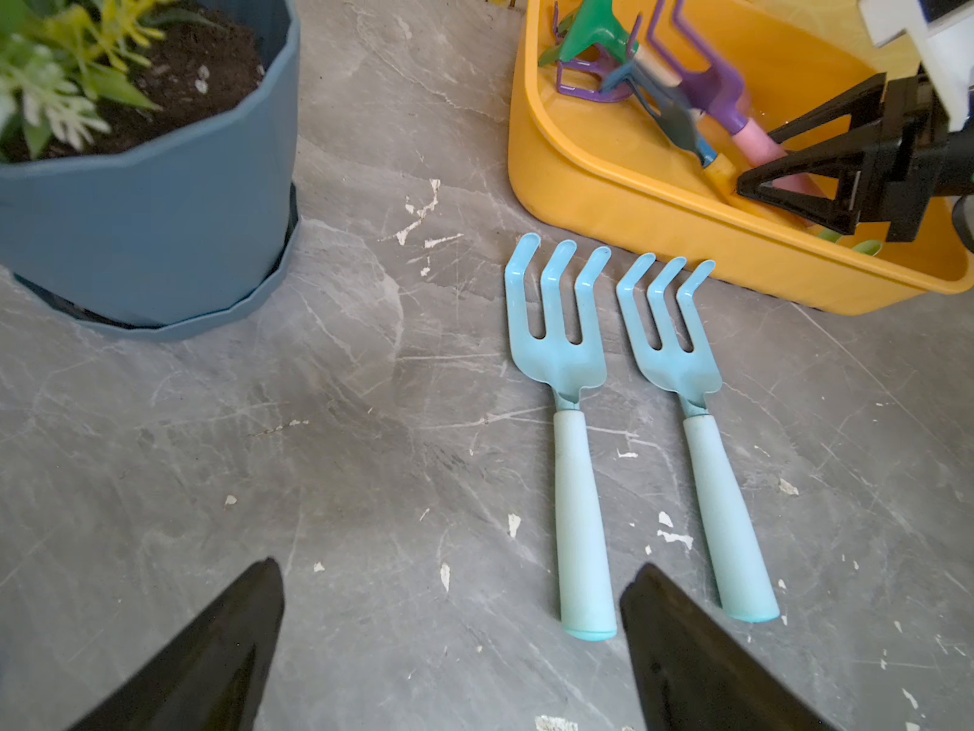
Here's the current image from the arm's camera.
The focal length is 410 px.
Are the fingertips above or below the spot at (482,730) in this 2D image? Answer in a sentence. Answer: In the 2D image, the fingertips are above the spot at (482,730).
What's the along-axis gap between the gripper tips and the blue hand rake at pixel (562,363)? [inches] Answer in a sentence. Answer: In the pointing direction, the distance still to close between the jaws and the blue hand rake at pixel (562,363) is 6.3 in.
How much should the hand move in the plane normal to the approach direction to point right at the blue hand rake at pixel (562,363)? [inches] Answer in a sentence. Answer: To line the gripper up with the blue hand rake at pixel (562,363) in its own frame, it should move 2.8 in right and 1.2 in down.
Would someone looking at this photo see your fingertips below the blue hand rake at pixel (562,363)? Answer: Yes.
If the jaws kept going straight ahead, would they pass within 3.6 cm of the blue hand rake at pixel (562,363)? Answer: No
